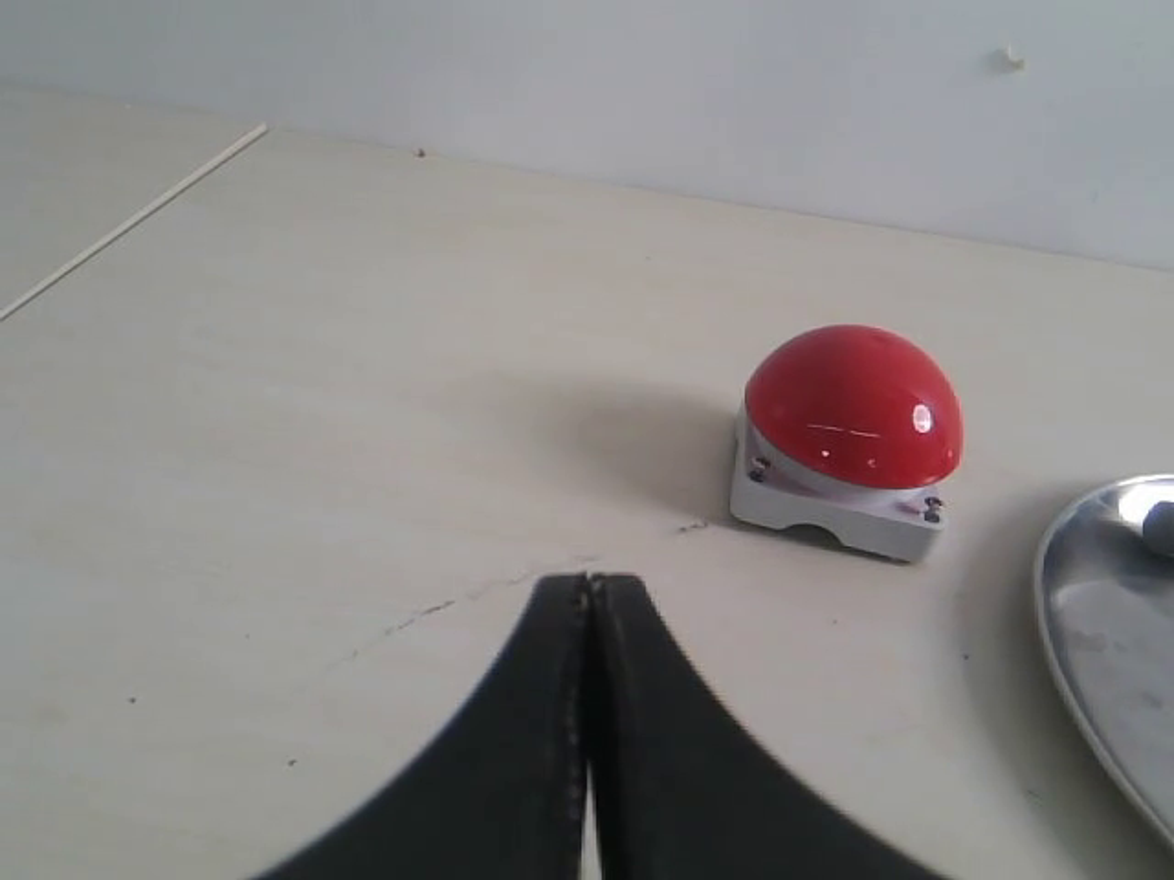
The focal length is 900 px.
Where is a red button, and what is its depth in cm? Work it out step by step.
Pixel: (846, 398)
Edges: (767, 358), (960, 455)
Size in pixels = √((960 − 767)² + (455 − 358)²) = 216 px
Physical size ≈ 8.4 cm
Depth = focal length × physical size ÷ size in pixels = 900 × 8.4 ÷ 216 = 35.0 cm
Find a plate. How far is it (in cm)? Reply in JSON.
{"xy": [1103, 585], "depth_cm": 37.2}
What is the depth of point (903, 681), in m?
0.331
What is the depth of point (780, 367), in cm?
37.2
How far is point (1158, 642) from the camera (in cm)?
35.2
